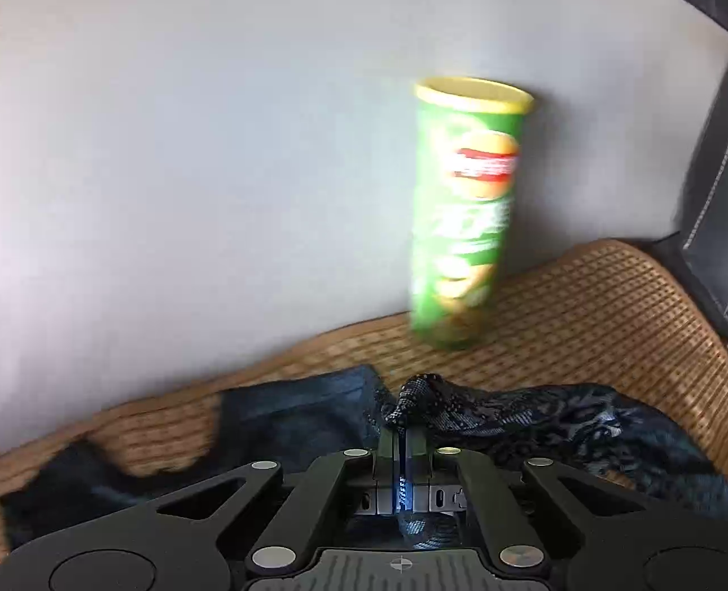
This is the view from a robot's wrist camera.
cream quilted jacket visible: No
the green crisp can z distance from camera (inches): 10.6
